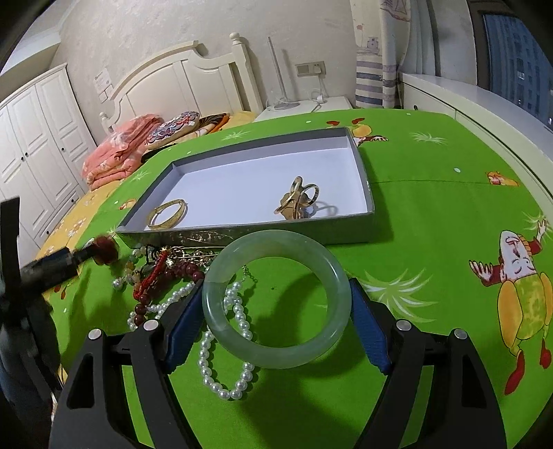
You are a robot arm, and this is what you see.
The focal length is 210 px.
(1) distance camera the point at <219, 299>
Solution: 0.098m
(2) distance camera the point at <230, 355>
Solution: 0.123m
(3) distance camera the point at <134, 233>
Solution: 0.203m
